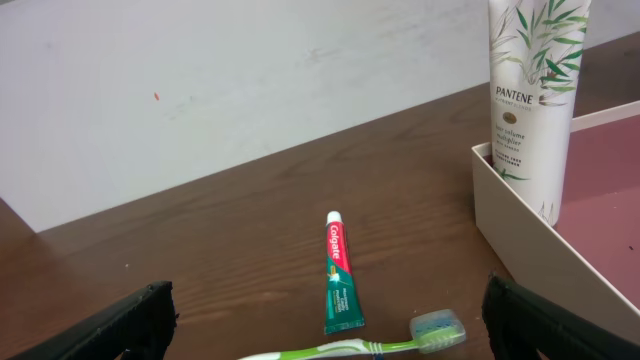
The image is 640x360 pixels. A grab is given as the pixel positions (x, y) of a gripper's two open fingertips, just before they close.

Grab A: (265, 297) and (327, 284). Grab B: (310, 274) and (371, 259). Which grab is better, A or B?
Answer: B

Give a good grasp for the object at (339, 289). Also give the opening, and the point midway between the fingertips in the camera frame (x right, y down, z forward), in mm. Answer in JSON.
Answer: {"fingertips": [[320, 270], [360, 262]], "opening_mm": 42, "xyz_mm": [18, 86, 328]}

